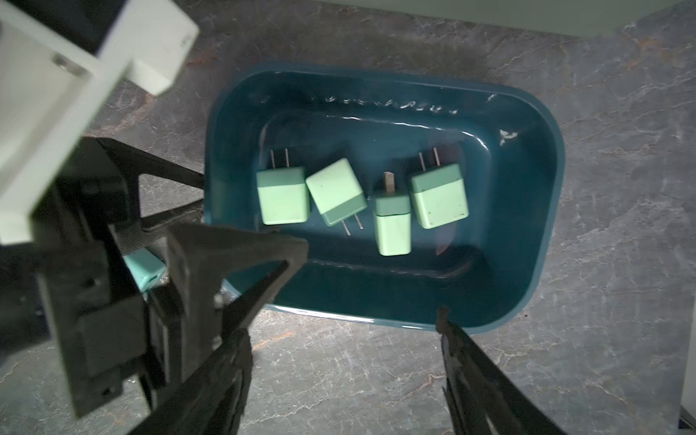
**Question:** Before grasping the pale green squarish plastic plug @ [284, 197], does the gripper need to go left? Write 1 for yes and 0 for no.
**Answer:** 1

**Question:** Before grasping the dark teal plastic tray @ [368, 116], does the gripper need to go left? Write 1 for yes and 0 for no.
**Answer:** 0

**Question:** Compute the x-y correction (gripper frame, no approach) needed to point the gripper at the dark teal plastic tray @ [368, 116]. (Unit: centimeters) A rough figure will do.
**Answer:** right 2, up 6

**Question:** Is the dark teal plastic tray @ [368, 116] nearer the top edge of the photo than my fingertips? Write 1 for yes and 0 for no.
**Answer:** 1

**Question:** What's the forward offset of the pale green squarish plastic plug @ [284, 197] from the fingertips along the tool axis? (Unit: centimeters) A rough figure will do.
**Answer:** 12

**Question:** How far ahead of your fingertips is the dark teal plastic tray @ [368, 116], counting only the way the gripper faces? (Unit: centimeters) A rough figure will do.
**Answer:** 17

